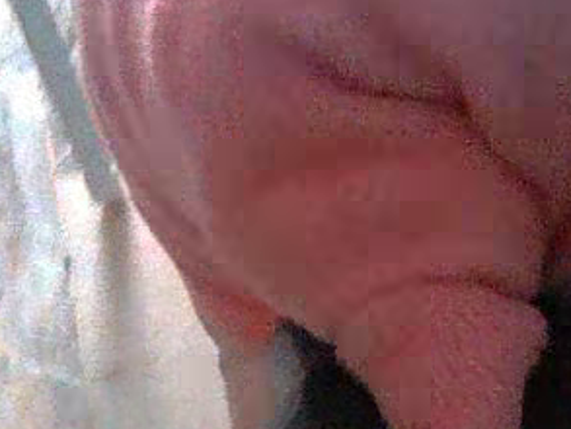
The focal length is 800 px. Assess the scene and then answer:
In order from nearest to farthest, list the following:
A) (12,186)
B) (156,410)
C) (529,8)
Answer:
(529,8), (156,410), (12,186)

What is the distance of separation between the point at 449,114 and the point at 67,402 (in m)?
0.457

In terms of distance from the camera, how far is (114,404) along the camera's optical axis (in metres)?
0.474

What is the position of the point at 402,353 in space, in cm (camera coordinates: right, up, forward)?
(1.0, -1.2, 6.4)

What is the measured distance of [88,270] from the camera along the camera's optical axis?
1.738 feet

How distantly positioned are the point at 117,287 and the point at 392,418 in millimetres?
467

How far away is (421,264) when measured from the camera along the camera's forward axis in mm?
68

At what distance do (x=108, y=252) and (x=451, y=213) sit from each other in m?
0.479

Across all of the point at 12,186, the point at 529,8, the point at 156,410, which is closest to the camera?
the point at 529,8

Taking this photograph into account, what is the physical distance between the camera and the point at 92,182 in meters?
0.543

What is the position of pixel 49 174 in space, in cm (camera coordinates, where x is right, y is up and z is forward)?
(-16.4, 2.6, 58.6)

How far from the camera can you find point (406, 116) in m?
0.074

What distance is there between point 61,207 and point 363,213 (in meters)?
0.518

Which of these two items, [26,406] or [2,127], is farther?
[2,127]

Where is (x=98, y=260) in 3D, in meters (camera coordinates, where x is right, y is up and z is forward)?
(-0.120, -0.031, 0.530)

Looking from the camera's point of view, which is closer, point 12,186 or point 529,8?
point 529,8

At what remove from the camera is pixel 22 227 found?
1.876 ft

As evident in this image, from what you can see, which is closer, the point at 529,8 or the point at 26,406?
the point at 529,8

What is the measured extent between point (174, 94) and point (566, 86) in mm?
38

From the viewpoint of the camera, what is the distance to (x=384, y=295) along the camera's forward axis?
0.225 feet

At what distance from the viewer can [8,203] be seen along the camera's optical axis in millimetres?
589

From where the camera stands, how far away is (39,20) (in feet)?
1.616
